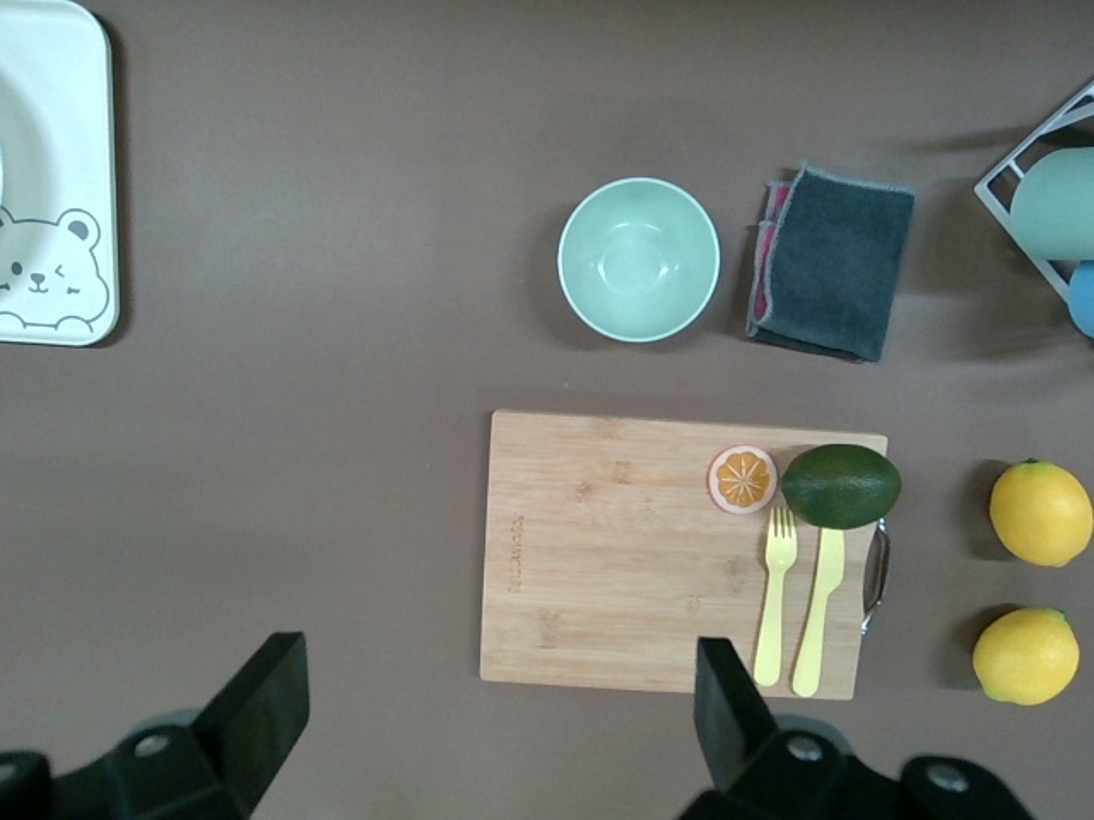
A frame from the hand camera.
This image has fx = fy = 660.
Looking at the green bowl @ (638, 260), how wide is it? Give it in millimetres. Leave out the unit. 120
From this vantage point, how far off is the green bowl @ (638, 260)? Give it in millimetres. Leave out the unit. 528
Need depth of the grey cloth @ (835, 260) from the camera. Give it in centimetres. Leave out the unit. 52.3
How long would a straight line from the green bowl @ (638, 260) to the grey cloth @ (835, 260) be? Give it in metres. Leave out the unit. 0.156
